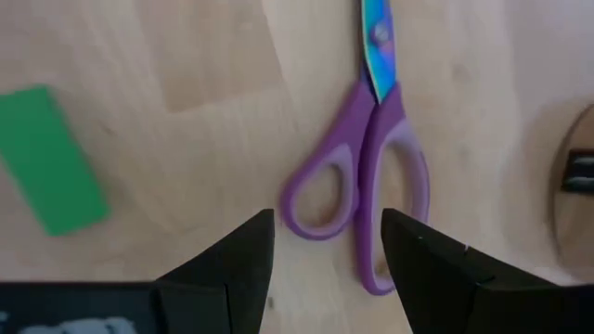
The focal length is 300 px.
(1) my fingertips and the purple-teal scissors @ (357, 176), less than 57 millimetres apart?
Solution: Yes
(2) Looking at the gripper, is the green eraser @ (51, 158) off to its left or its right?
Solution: Left
